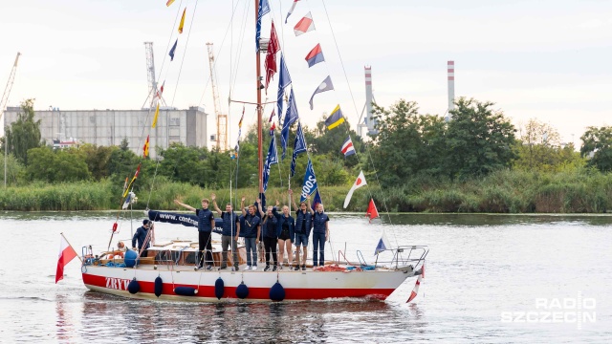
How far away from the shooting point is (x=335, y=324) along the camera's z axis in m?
29.7

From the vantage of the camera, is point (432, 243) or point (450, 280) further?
point (432, 243)

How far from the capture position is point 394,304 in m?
34.2

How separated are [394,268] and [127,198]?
33.7ft

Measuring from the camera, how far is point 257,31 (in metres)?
33.6

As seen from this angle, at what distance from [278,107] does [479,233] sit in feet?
115

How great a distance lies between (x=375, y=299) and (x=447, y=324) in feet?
10.8

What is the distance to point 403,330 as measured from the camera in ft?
96.0

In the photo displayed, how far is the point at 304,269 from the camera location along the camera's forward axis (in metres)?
32.2

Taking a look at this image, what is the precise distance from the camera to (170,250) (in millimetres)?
33875

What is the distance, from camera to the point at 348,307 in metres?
32.2

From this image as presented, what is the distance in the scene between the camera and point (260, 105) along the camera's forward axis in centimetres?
3341

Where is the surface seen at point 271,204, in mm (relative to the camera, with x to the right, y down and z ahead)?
(-2714, 2491, 76438)

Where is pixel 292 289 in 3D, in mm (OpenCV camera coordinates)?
(-449, 3793, 31828)

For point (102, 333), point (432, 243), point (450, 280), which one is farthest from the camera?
point (432, 243)

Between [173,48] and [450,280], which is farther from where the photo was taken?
[450,280]

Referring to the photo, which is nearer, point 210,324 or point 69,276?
point 210,324

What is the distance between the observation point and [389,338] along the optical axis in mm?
27859

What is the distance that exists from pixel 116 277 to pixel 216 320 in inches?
232

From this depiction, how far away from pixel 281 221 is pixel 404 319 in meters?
5.11

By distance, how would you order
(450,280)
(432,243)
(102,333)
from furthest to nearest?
(432,243)
(450,280)
(102,333)

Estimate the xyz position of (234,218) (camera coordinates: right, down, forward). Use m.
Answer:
(-2.33, 1.52, 32.16)

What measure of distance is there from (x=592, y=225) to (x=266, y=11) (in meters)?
43.6
